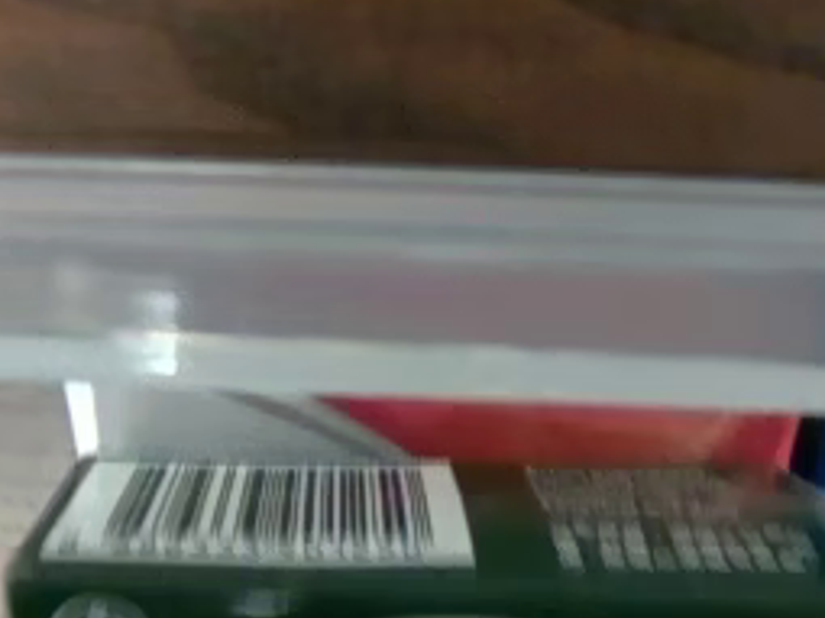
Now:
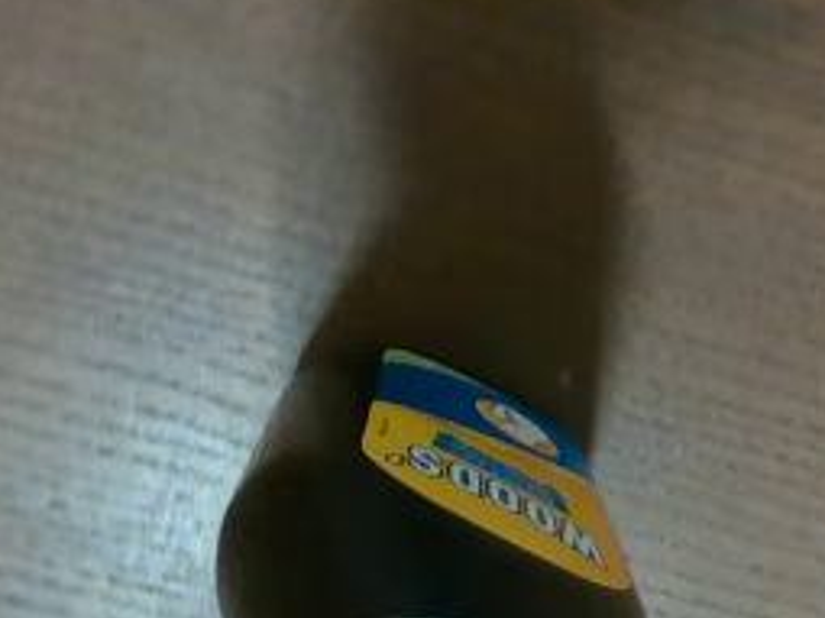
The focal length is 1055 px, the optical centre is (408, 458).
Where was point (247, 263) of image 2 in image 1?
out of view
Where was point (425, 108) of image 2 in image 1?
out of view
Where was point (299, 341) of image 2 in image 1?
out of view
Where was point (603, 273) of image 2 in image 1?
out of view
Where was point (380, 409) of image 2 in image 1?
out of view
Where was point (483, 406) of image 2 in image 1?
out of view
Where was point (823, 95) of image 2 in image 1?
out of view
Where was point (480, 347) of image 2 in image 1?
out of view
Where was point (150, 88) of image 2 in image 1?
out of view
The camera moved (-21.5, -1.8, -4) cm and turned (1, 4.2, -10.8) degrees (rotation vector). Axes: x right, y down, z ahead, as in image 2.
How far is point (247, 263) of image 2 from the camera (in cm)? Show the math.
Same point in image 1: out of view, so can't triangulate
Depth by eye ≈ 16.7 cm
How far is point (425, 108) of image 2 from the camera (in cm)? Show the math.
Same point in image 1: out of view, so can't triangulate
Depth by eye ≈ 15.9 cm
